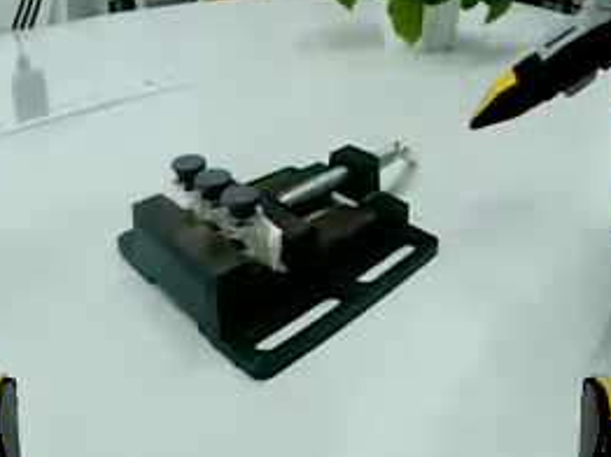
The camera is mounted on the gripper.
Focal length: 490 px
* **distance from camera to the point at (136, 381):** 0.206 m
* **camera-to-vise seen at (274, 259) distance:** 0.236 m
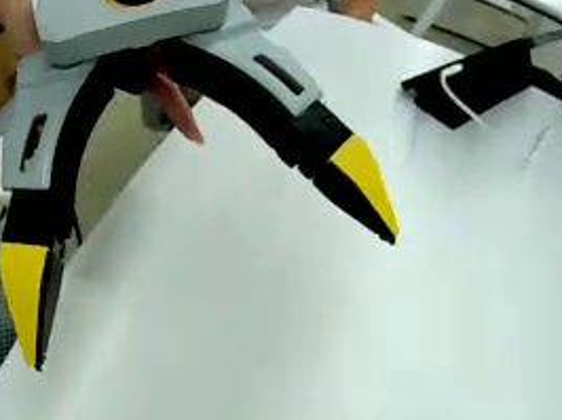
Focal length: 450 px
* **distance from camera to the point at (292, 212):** 0.303 m
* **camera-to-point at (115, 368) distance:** 0.216 m
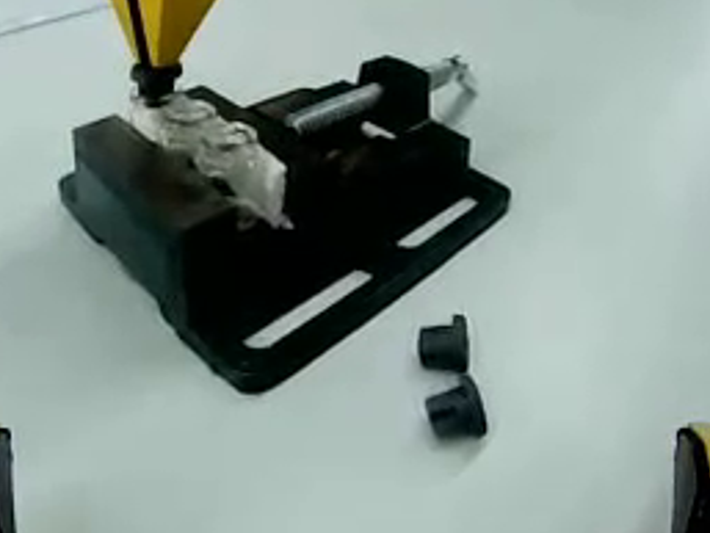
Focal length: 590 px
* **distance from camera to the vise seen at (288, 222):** 0.188 m
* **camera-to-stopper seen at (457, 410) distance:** 0.157 m
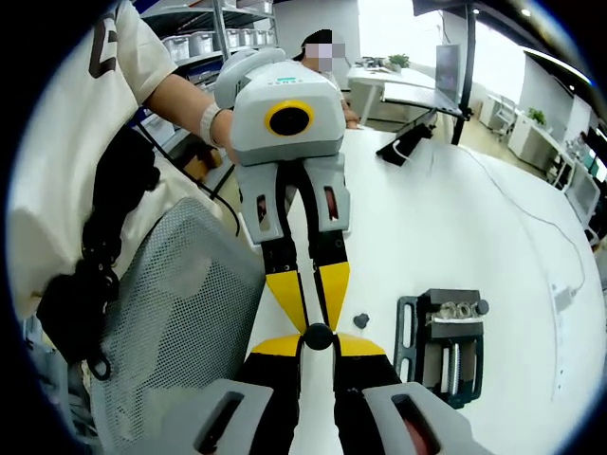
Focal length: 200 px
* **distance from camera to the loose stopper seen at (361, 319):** 0.222 m
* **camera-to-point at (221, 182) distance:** 1.610 m
